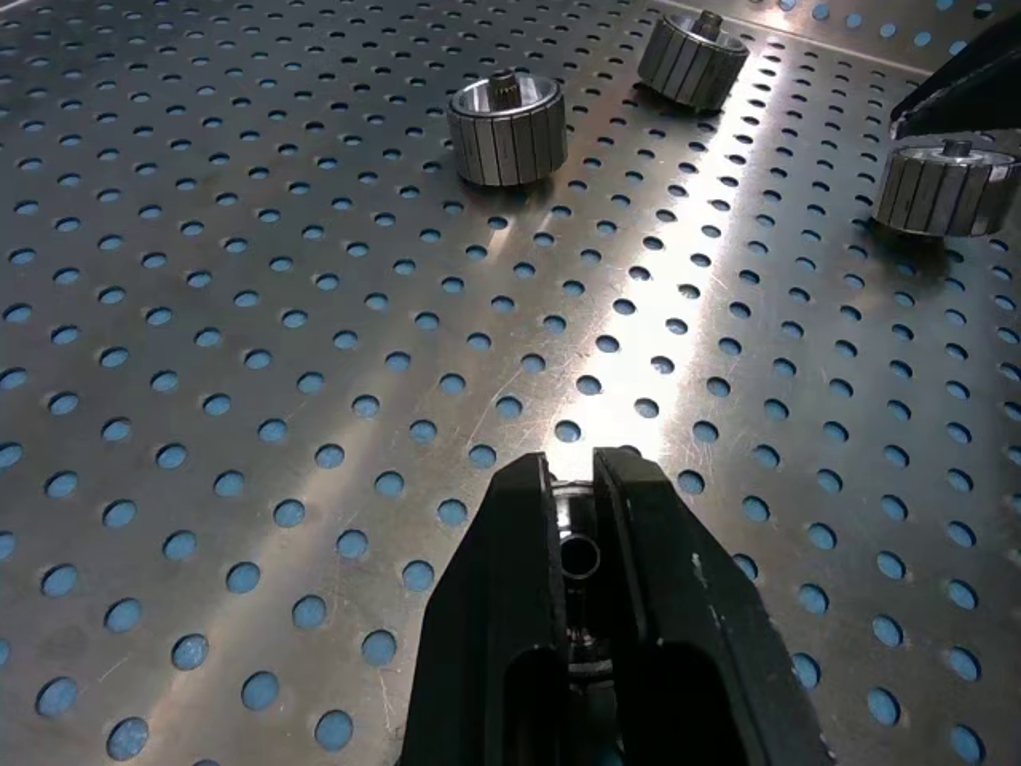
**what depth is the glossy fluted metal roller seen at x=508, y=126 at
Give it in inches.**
Roughly 7.5 inches.

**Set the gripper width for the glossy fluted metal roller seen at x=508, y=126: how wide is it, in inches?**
About 1.4 inches, judging by the image.

